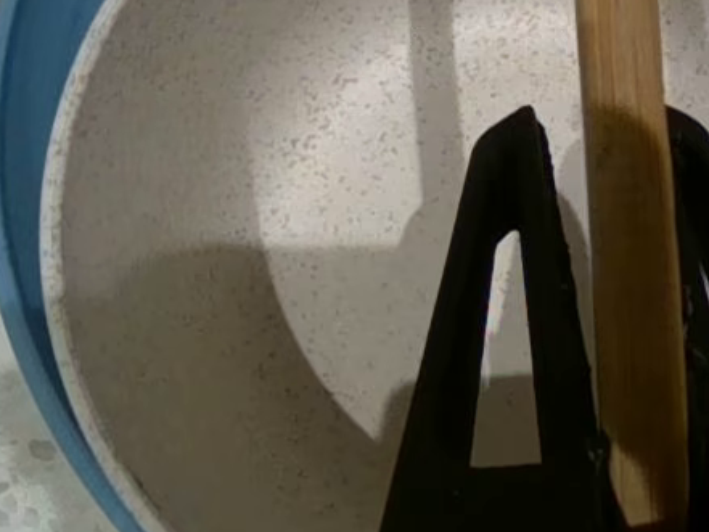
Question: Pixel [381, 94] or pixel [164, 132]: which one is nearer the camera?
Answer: Weighing pixel [381, 94] against pixel [164, 132] for camera distance, the nearer is pixel [164, 132].

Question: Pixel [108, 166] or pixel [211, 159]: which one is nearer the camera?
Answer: Weighing pixel [108, 166] against pixel [211, 159] for camera distance, the nearer is pixel [108, 166].

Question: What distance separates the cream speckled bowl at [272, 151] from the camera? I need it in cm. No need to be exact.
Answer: From where the picture was taken, the cream speckled bowl at [272, 151] is about 17 cm away.

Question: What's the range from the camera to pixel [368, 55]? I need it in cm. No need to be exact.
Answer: The range from the camera to pixel [368, 55] is 18 cm.

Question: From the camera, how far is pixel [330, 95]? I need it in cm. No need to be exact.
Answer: Measured from the camera, pixel [330, 95] is 18 cm away.

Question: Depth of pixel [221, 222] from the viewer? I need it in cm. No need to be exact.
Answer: Measured from the camera, pixel [221, 222] is 17 cm away.

